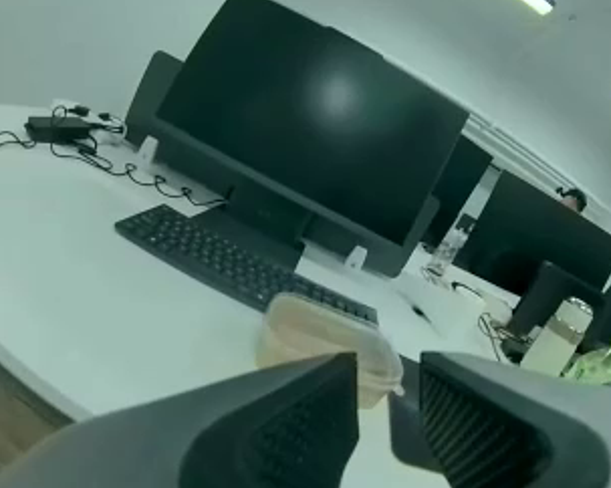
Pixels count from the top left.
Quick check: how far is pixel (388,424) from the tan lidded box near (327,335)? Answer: 5.5 in
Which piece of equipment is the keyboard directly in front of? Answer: The keyboard is in front of the large monitor.
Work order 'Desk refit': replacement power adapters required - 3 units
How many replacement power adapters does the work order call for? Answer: 3 units
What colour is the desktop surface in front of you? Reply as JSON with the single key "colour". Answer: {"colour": "white"}
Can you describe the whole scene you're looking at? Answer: I see an office workspace with a large dark monitor and a keyboard on a desk, with more monitors farther back. A pale plastic container sits just beyond my gripper fingers, and cables and bottles are scattered around. The view is tilted.
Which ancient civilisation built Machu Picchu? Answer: Machu Picchu was built by the Inca.
